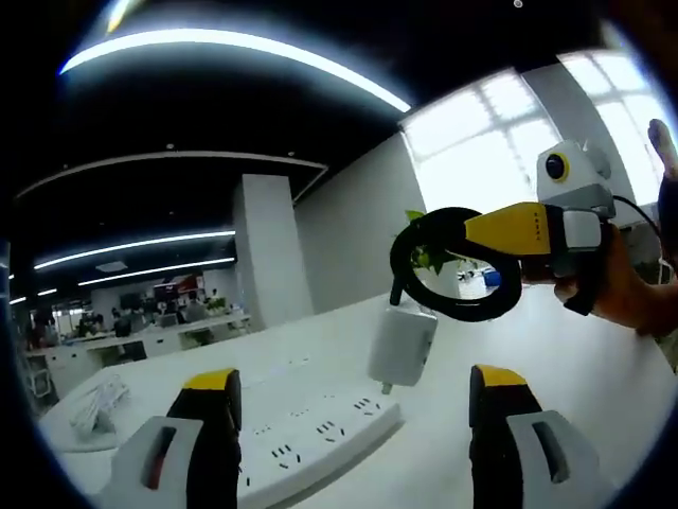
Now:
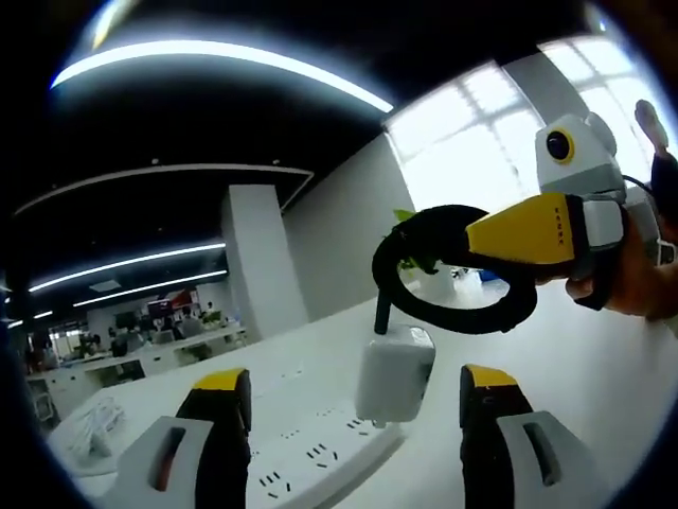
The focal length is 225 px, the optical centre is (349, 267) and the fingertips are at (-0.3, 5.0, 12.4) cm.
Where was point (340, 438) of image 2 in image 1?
[347, 417]
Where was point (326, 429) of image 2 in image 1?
[334, 409]
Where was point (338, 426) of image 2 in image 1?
[345, 407]
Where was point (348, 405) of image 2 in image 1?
[354, 387]
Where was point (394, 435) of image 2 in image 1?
[395, 418]
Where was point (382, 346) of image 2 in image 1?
[395, 313]
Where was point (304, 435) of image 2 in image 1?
[313, 414]
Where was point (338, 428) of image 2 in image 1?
[345, 409]
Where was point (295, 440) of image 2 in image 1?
[304, 418]
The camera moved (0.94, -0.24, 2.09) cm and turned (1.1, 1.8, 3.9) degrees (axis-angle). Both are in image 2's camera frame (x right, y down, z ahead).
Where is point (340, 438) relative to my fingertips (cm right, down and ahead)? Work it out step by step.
Match in image 1: (347, 417)
Lens distortion: too large to triangulate
Depth by eye ~ 14.0 cm
Right of the camera ~ -0.7 cm
Down from the camera ~ 13.5 cm
From the fingertips = (right, down, depth) - fingertips = (-0.7, 13.5, 14.0) - (-0.3, 5.0, 12.4) = (-0.4, 8.5, 1.6) cm
Between the fingers? no
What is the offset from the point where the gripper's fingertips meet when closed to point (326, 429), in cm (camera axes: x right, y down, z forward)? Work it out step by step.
Match in image 1: (334, 409)
Lens distortion: too large to triangulate
Depth by eye ~ 15.1 cm
Right of the camera ~ -1.9 cm
Down from the camera ~ 13.5 cm
From the fingertips = (right, down, depth) - fingertips = (-1.9, 13.5, 15.1) - (-0.3, 5.0, 12.4) = (-1.6, 8.5, 2.7) cm
Between the fingers? no
